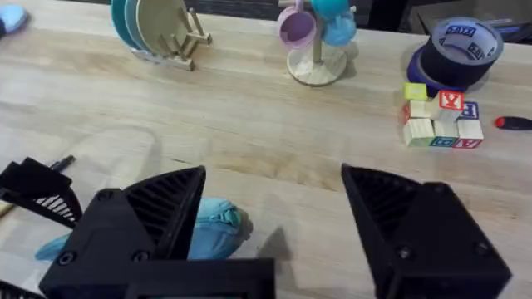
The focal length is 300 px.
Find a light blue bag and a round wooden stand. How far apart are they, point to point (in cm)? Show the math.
Light blue bag: at (222, 228), depth ~ 34.3 cm
Round wooden stand: at (314, 74), depth ~ 50.7 cm
Gap across the image ~ 24.9 cm
Depth gap = 50.7 - 34.3 = 16.4 cm
Straight-line distance = sqrt(gap across the image**2 + depth gap**2) = sqrt(24.9**2 + 16.4**2) = 29.8 cm
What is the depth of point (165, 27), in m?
0.519
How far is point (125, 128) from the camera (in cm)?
50.5
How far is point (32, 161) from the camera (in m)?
0.316
